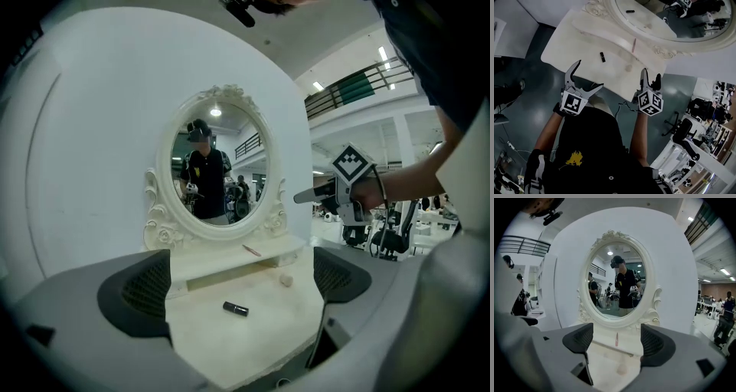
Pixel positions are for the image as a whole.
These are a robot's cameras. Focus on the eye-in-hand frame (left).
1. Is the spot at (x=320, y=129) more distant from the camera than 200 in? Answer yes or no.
No
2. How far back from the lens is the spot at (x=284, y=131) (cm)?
66.0 cm
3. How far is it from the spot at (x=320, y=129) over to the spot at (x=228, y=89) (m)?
2.853 m
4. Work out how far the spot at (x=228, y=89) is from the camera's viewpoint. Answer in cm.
43.0 cm
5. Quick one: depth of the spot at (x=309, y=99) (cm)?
245.0 cm
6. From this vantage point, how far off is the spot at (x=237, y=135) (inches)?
21.6 in
